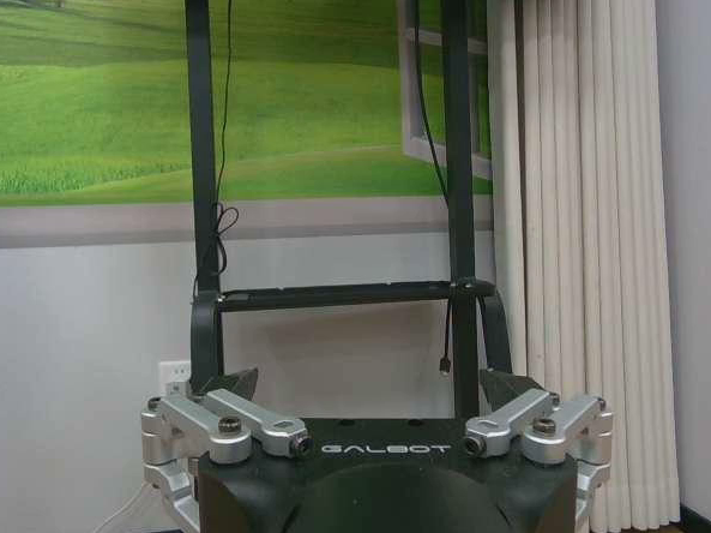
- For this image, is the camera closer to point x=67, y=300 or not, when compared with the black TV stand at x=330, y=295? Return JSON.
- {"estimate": false}
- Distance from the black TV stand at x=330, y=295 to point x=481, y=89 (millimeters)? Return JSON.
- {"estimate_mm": 656}
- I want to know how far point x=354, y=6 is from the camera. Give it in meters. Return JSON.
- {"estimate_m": 1.043}
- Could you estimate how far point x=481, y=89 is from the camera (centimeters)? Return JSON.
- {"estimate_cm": 109.2}
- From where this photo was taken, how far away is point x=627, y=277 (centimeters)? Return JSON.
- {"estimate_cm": 100.5}
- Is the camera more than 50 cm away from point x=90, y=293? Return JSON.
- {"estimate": true}
